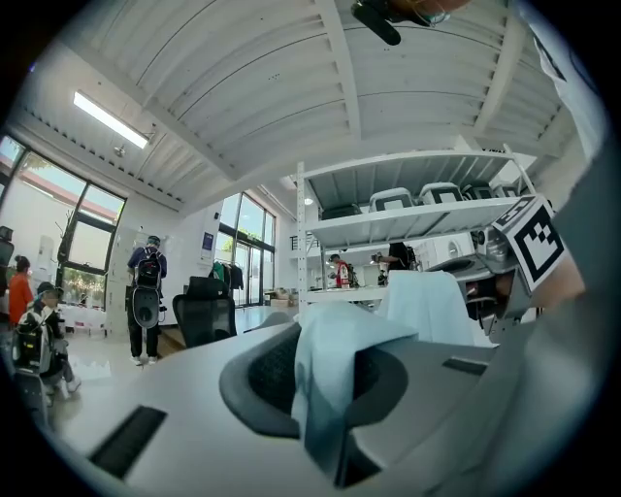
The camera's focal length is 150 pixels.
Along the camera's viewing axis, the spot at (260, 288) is 18.4 ft out.
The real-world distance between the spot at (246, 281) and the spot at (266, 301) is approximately 4.3 ft.
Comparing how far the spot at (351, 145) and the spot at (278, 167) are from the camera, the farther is the spot at (278, 167).
